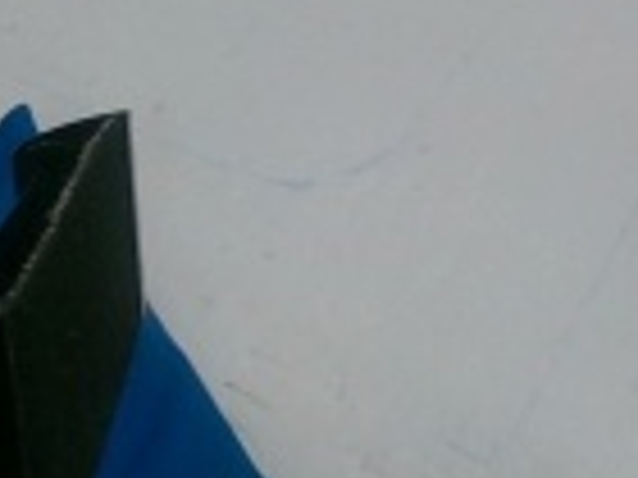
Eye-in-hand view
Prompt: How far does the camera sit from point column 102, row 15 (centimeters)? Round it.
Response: approx. 36 centimeters

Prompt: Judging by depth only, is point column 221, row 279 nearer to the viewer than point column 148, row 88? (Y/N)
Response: Y

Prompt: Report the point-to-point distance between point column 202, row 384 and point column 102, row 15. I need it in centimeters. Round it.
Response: approx. 17 centimeters

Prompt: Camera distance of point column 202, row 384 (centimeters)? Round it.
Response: approx. 24 centimeters

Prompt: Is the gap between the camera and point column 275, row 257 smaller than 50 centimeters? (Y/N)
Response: Y

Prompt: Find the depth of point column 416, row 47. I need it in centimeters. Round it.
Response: approx. 33 centimeters

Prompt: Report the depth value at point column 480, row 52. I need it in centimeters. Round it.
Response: approx. 33 centimeters

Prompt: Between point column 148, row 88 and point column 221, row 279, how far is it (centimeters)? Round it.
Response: approx. 9 centimeters

